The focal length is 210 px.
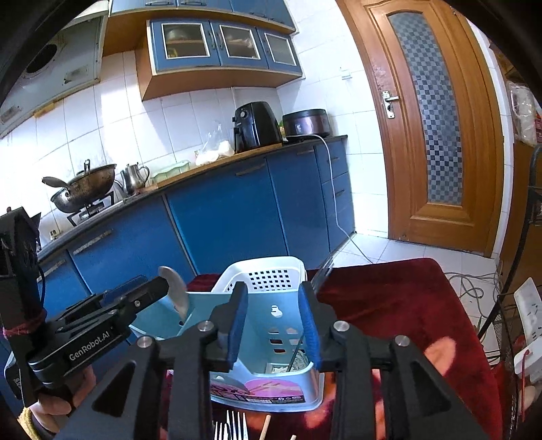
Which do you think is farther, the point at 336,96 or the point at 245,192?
the point at 336,96

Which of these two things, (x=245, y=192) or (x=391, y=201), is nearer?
(x=245, y=192)

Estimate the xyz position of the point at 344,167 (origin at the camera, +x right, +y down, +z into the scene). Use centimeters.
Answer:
(51.6, -47.8, 136.0)

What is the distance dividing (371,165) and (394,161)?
193 mm

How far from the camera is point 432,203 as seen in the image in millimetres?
1033

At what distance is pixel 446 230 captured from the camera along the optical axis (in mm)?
1007

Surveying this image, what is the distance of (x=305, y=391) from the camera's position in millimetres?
148

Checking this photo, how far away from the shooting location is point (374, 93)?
0.964 metres

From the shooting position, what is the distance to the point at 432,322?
212 millimetres

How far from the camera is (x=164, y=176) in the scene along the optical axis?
94.9cm

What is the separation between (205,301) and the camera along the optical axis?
0.193m

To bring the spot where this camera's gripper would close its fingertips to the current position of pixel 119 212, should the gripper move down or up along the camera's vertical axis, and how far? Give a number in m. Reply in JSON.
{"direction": "up", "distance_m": 0.106}

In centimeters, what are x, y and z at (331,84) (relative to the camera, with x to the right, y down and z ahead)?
(42.6, -107.4, 114.8)

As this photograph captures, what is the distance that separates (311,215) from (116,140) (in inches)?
46.59

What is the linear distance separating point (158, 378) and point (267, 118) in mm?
1222

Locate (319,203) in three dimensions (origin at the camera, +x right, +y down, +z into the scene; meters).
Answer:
(0.285, -0.184, 1.205)

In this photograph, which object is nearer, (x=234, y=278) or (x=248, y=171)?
(x=234, y=278)

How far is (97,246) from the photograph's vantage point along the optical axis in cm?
47.1

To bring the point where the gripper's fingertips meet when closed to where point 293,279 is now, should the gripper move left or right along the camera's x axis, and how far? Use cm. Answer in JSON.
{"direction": "right", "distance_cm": 3.4}

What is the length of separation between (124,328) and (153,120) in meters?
1.225

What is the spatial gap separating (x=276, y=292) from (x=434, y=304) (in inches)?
10.41

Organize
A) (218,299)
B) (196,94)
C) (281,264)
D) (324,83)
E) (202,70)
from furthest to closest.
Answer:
(324,83) → (196,94) → (202,70) → (281,264) → (218,299)

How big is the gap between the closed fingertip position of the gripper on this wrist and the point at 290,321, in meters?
0.071

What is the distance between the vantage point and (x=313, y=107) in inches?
53.09

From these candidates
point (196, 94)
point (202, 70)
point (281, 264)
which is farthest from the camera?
point (196, 94)

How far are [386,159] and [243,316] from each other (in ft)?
4.578

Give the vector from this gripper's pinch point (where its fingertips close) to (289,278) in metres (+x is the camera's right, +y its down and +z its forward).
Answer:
(0.028, 0.034, 0.200)
